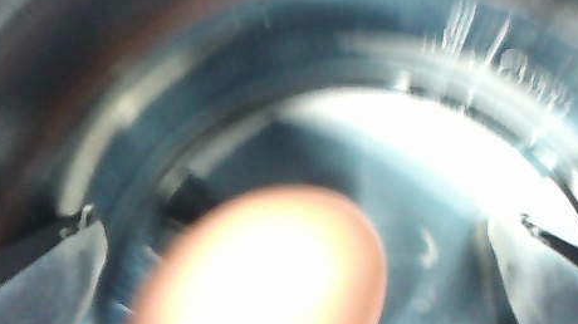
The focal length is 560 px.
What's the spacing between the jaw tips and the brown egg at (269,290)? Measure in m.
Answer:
0.040 metres
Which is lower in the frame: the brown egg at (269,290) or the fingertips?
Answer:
the brown egg at (269,290)
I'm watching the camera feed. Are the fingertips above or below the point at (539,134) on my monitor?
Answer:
below
